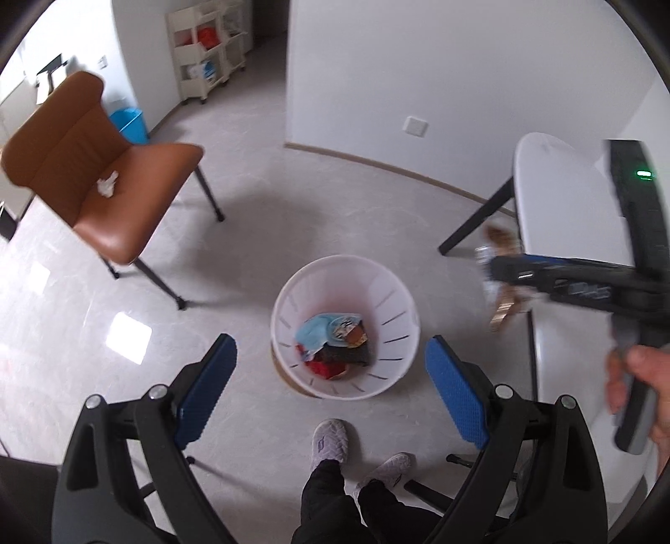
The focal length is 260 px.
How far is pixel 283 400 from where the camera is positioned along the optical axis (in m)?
0.833

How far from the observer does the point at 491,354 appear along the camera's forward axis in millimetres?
977

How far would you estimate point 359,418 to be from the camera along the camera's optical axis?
0.830m

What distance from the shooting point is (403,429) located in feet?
2.696

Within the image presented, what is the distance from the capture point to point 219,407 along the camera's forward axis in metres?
0.790

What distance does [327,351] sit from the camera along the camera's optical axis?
540mm

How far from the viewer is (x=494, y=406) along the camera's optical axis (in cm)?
6.8

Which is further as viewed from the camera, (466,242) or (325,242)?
(466,242)

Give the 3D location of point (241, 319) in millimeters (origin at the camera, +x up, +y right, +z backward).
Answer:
(-180, -338, -934)

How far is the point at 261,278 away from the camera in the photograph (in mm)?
1011

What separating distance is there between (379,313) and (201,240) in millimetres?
873

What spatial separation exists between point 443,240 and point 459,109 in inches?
25.88

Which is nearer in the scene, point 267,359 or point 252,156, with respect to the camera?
point 267,359

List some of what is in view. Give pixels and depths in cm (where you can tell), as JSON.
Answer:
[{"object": "white bin", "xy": [345, 326], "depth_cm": 55.1}, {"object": "tabletop", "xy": [561, 201]}]

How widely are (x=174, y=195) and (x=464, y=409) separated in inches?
31.33

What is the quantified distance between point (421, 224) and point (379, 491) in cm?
116.6

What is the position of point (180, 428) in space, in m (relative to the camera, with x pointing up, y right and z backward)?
(-0.051, -0.049, -0.062)

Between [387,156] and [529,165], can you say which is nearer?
[529,165]
